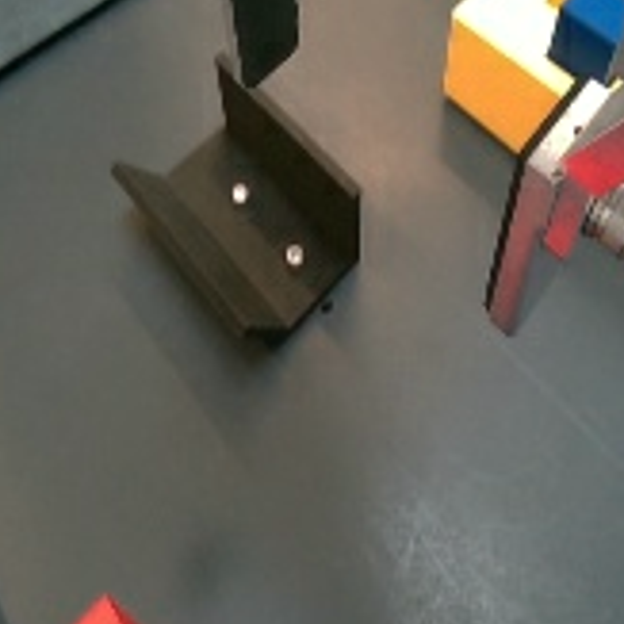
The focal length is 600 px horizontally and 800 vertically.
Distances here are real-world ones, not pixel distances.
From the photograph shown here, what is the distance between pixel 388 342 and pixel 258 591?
12.1 centimetres

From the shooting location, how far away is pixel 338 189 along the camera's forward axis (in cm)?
32.5

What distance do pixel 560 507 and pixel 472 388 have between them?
0.063 metres

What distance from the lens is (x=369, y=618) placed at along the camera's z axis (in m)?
0.279

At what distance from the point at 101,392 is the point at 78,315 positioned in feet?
0.140

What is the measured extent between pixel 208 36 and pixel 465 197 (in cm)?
21.5

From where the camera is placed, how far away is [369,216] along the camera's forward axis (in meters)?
0.373

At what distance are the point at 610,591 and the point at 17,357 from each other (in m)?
0.325

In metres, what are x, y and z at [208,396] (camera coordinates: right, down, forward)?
(-0.056, 0.034, 0.329)

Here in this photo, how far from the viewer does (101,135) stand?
0.412 meters

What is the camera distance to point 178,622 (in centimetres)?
28.4

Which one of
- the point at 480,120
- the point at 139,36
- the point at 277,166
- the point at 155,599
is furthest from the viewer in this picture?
the point at 139,36

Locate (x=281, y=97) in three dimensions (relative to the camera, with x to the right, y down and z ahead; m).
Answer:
(-0.021, -0.113, 0.419)

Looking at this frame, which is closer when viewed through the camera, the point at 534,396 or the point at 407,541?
the point at 407,541

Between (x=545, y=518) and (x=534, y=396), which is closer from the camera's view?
(x=545, y=518)

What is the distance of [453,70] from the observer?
39.3cm

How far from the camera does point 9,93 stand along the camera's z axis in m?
0.432

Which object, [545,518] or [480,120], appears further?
[480,120]

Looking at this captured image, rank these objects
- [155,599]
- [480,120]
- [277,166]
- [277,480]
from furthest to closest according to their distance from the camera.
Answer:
[480,120] > [277,166] > [277,480] > [155,599]

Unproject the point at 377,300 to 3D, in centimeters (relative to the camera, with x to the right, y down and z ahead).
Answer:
(3.8, -0.5, 34.8)

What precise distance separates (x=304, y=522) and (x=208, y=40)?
285 millimetres

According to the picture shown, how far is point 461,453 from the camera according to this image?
308 millimetres

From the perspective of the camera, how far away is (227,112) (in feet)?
1.271
